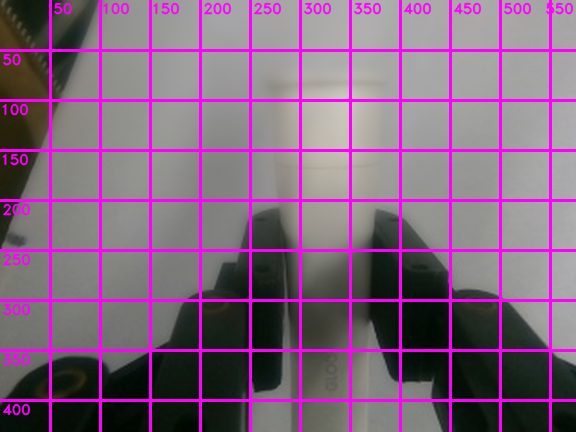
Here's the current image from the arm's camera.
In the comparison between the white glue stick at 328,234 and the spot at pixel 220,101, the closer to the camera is the white glue stick at 328,234.
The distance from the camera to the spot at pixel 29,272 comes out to thirteen centimetres.
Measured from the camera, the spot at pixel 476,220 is fifteen centimetres away.
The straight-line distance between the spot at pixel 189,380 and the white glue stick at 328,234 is four centimetres.
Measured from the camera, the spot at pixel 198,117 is thirteen centimetres away.
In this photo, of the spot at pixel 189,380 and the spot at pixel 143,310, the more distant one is the spot at pixel 143,310.
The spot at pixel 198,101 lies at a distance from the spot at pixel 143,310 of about seven centimetres.
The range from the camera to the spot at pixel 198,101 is thirteen centimetres.
